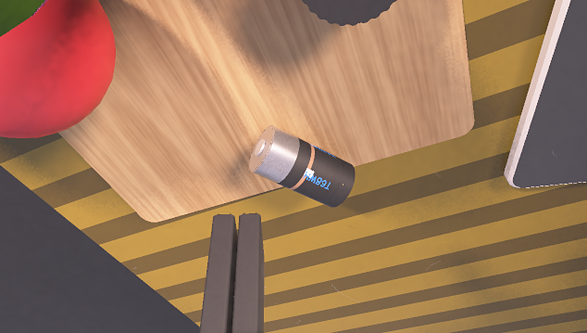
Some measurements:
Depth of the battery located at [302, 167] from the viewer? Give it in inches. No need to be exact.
8 in
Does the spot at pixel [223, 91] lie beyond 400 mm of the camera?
no
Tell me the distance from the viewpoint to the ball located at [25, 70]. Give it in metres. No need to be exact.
0.12 m
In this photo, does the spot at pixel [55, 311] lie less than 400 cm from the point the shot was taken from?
yes
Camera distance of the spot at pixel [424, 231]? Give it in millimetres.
278 mm
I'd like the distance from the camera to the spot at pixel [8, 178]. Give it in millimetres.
1287 mm
